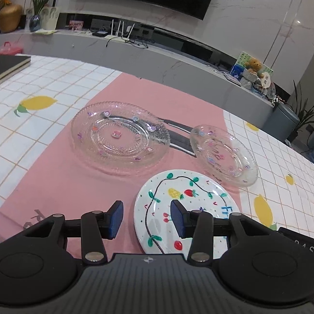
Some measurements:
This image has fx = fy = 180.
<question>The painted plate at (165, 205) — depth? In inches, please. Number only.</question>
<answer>7.9</answer>
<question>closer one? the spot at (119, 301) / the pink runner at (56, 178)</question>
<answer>spot at (119, 301)</answer>
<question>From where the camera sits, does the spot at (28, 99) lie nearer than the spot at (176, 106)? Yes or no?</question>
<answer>yes</answer>
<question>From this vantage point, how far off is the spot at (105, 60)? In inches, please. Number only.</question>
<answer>49.7</answer>
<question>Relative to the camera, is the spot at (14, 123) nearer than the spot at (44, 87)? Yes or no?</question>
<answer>yes</answer>
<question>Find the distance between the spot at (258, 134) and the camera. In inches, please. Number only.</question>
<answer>18.0</answer>
